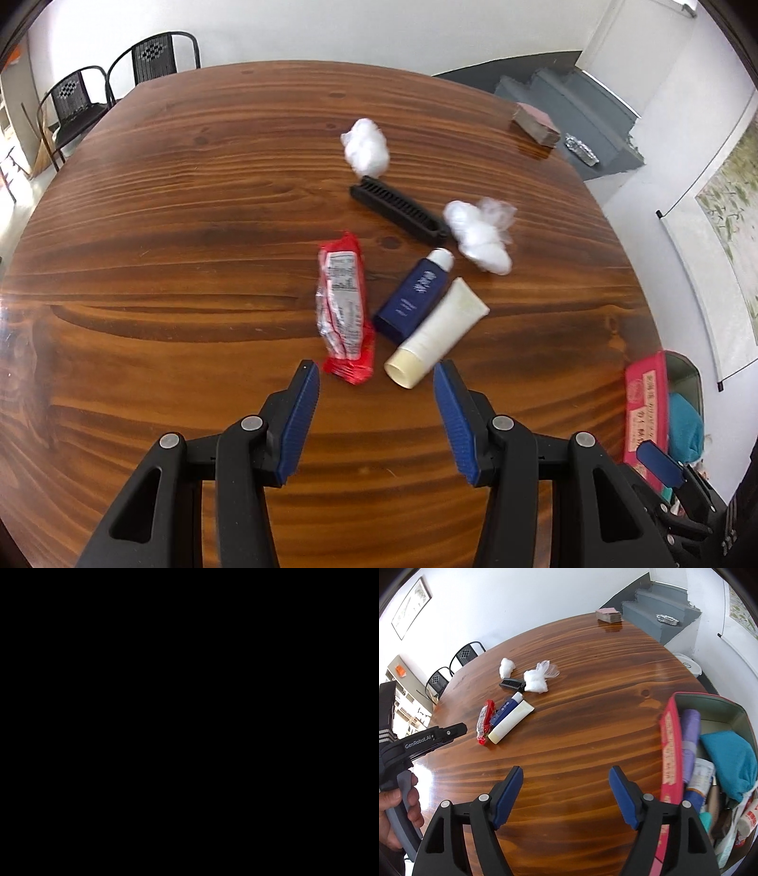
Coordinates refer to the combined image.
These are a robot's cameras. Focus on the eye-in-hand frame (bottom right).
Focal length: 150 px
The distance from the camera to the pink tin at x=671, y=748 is 14 centimetres.
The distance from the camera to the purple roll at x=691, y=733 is 14 centimetres.
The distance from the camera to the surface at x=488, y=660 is 53 centimetres.
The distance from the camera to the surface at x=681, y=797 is 9 centimetres.
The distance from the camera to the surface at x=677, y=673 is 23 centimetres.
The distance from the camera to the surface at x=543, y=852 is 14 centimetres.
